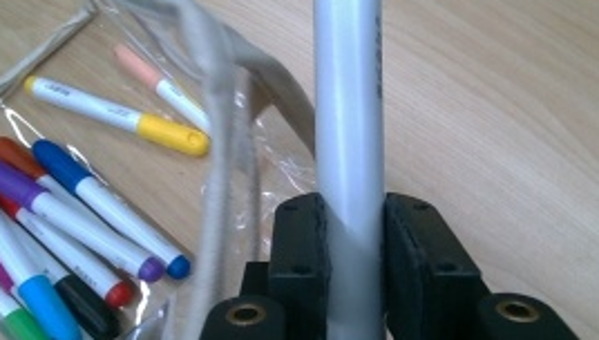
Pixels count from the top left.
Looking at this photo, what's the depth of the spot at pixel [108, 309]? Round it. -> about 0.28 metres
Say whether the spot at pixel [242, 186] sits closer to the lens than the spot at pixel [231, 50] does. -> no
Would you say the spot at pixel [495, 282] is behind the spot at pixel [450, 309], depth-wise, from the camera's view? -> yes
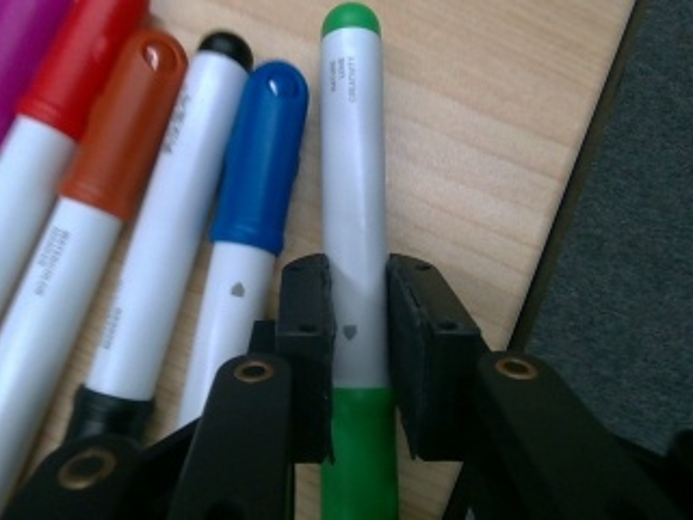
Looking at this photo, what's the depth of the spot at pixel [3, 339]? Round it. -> about 0.10 metres
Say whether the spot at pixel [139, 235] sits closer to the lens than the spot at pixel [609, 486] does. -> no
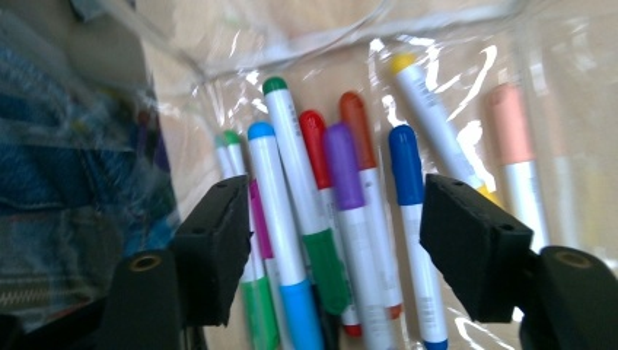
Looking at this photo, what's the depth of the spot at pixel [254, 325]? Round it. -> about 0.18 metres
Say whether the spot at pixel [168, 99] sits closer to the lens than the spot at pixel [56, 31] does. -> yes
